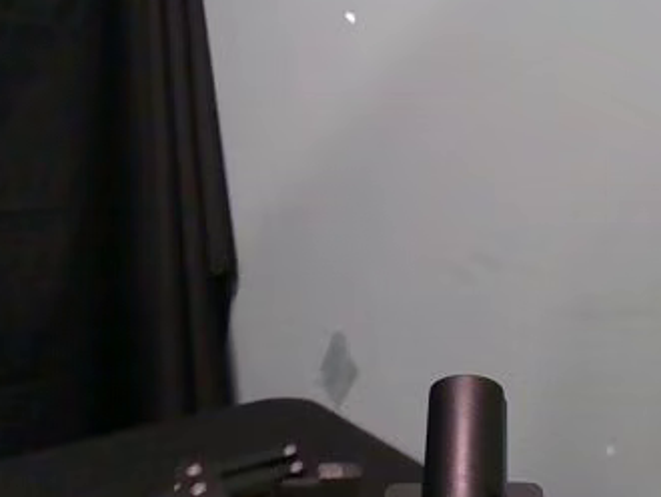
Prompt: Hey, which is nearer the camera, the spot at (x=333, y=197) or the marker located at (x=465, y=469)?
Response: the marker located at (x=465, y=469)

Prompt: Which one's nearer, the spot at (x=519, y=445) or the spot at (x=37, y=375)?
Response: the spot at (x=519, y=445)

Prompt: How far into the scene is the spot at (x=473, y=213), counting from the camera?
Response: 57.7cm

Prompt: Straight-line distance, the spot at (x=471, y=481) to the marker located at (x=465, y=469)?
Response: 0.3cm

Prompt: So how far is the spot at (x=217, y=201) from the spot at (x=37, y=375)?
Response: 27.9cm

